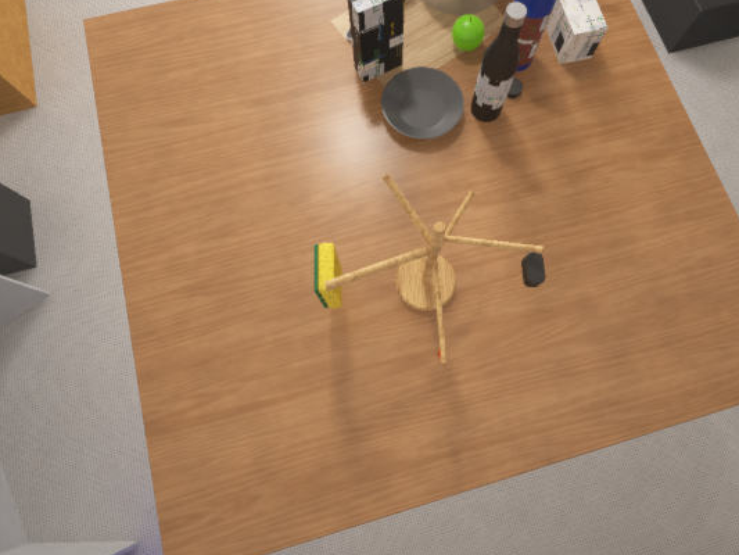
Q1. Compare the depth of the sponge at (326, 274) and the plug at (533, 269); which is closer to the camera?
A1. The plug

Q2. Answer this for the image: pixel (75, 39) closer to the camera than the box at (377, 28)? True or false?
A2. False

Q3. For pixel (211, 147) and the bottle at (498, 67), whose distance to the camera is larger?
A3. Pixel (211, 147)

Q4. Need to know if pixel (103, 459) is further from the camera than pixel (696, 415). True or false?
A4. True

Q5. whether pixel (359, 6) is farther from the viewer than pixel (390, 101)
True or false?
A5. False

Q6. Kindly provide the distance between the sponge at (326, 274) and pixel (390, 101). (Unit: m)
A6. 0.428 metres

